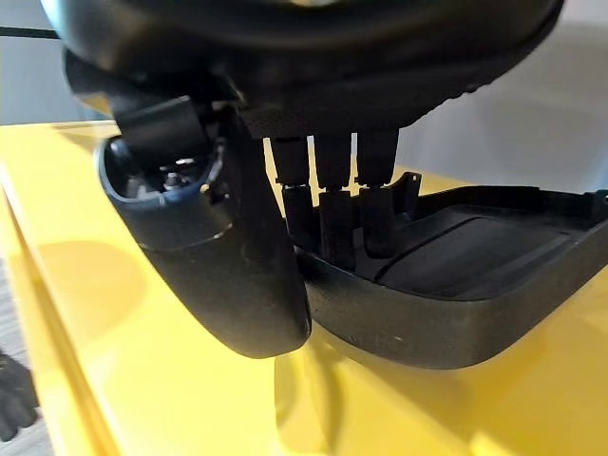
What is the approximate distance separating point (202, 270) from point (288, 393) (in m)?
0.096

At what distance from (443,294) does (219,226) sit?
116 mm

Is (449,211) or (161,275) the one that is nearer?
(161,275)

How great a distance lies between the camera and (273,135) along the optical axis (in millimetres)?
68

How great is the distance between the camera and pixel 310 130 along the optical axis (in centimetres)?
6.9

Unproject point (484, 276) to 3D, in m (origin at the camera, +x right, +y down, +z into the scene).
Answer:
(0.094, 0.020, 0.149)

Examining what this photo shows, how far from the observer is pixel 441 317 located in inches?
3.22

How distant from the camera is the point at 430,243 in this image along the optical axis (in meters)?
0.175

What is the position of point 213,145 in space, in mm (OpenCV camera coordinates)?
(-17, -17, 53)

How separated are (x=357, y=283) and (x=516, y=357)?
0.432 feet

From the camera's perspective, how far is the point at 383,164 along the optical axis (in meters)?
0.128

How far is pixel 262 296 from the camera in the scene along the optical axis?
0.070m

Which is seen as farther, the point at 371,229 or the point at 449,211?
the point at 449,211

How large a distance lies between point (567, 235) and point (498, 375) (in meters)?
0.115

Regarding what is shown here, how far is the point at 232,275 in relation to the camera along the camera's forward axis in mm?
63

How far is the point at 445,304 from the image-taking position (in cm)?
8.0

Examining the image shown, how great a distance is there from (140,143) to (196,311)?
40mm

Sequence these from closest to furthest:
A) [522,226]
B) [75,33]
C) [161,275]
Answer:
1. [75,33]
2. [161,275]
3. [522,226]

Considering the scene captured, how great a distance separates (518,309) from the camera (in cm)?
8.9

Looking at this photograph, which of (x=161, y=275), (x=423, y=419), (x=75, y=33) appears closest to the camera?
(x=75, y=33)

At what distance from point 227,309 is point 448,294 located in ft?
0.354

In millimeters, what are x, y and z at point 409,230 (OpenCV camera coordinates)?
(70, -5, 188)

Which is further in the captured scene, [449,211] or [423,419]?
[449,211]
